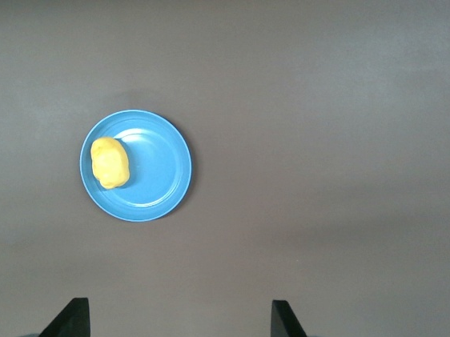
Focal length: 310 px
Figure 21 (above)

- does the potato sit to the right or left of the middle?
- left
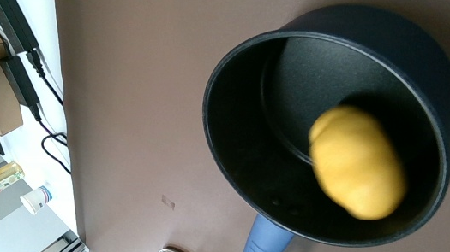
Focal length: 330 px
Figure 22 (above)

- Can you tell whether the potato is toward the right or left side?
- right
